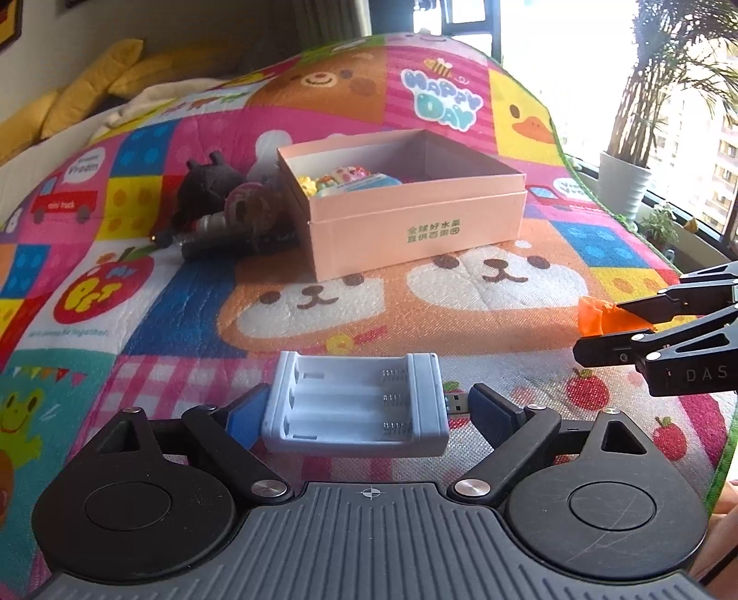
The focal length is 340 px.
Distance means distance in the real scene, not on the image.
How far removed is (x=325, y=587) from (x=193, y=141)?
0.475 meters

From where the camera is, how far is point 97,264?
31.2 centimetres

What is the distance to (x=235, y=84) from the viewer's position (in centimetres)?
56.5

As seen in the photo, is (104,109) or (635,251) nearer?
(635,251)

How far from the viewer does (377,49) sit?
0.454 meters

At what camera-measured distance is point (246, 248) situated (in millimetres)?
296

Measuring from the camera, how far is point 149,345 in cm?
20.7

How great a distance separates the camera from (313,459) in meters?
0.146

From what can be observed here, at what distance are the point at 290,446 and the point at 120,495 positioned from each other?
77mm

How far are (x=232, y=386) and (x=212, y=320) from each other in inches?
2.66

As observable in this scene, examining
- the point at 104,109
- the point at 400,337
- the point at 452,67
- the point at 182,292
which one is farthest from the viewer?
the point at 104,109

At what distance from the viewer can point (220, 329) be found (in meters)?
0.221

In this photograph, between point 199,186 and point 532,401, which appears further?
point 199,186

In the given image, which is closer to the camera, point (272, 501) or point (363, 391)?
point (272, 501)

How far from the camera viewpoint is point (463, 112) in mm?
470

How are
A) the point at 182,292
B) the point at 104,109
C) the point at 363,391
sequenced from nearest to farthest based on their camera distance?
the point at 363,391, the point at 182,292, the point at 104,109

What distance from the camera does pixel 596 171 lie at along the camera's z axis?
1.642 m

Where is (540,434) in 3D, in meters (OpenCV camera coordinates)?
(0.044, 0.033, 0.077)

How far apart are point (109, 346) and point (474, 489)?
0.261m

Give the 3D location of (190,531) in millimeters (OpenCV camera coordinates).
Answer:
(-31, 40, 45)

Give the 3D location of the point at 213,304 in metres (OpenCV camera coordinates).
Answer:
(-0.118, -0.001, 0.244)

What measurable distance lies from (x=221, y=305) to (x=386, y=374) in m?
0.155

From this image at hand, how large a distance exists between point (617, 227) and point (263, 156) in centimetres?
46.1
